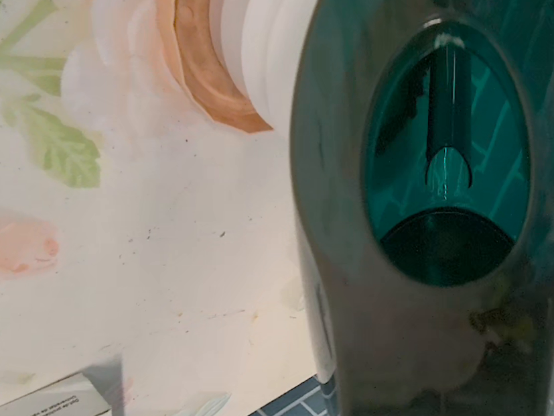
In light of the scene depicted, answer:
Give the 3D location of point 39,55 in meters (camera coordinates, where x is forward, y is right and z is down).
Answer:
(0.294, -0.110, -0.067)

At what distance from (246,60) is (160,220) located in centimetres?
14.2

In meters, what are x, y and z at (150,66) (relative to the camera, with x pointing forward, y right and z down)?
(0.330, -0.068, -0.076)

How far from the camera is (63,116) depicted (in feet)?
1.031

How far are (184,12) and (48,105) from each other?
0.090 metres

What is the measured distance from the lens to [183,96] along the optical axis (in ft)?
1.156

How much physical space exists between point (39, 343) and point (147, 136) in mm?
156

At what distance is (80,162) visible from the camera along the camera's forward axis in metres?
0.331

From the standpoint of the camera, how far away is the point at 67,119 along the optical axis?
31.6cm

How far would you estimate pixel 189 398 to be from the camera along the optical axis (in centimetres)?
52.9

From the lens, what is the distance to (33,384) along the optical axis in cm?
38.8

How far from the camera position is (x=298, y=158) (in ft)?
0.221

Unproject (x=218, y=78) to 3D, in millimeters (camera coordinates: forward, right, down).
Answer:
(355, -32, -79)

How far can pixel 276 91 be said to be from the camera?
0.927 ft

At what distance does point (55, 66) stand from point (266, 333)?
1.170 ft

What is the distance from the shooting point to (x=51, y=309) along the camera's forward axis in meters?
0.366
